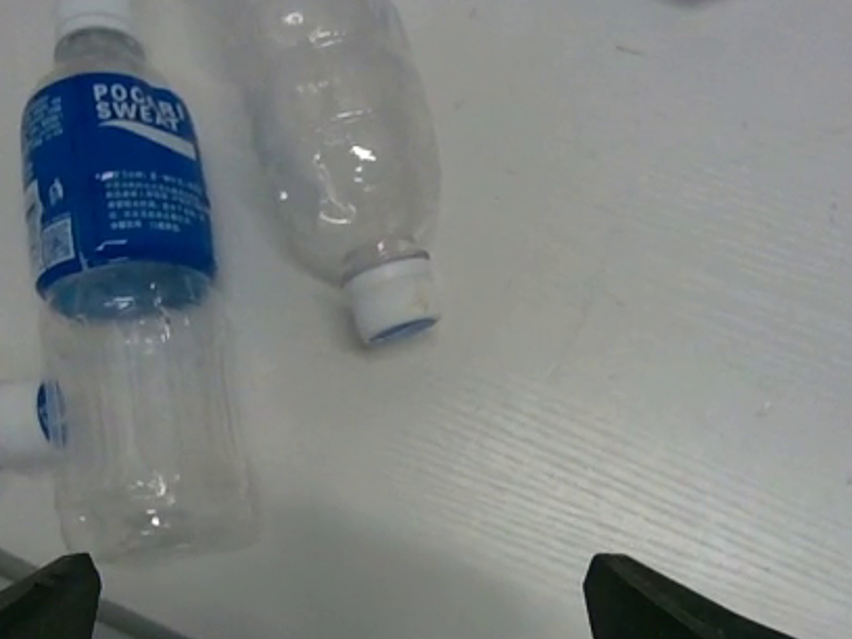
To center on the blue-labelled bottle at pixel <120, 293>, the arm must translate left.
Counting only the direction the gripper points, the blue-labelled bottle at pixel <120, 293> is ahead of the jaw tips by 14 cm.
